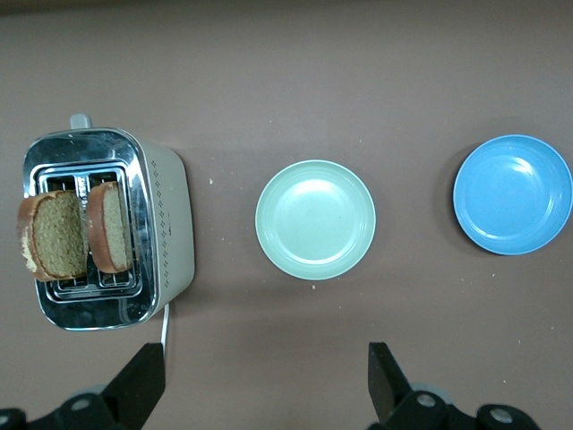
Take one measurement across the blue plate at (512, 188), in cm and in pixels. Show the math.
Physical size ≈ 19.7 cm
Edges: (513, 135), (513, 254)
Size in the image = 254 - 135 = 119 px
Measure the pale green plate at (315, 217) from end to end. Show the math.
Physical size ≈ 19.9 cm
Edges: (255, 220), (375, 220)
Size in the image = 375 - 255 = 120 px
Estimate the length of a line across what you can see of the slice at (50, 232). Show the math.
Physical size ≈ 10.1 cm
Edges: (45, 193), (57, 280)
Size in the image = sqrt((57 - 45)^2 + (280 - 193)^2) = 88 px
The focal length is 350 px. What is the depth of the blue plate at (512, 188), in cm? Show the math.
Depth = focal length * physical size / size in the image = 350 * 19.7 / 119 = 57.9 cm
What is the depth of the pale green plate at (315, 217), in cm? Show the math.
Depth = focal length * physical size / size in the image = 350 * 19.9 / 120 = 58.0 cm
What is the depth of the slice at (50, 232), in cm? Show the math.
Depth = focal length * physical size / size in the image = 350 * 10.1 / 88 = 40.2 cm
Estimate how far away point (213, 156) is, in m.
0.594
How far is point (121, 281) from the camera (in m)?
0.430
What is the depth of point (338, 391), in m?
0.611
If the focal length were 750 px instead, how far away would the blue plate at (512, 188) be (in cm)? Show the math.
Depth = focal length * physical size / size in the image = 750 * 19.7 / 119 = 124.2 cm
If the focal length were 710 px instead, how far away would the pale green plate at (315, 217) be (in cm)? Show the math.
Depth = focal length * physical size / size in the image = 710 * 19.9 / 120 = 117.7 cm
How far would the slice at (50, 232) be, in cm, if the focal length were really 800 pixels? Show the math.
Depth = focal length * physical size / size in the image = 800 * 10.1 / 88 = 91.8 cm
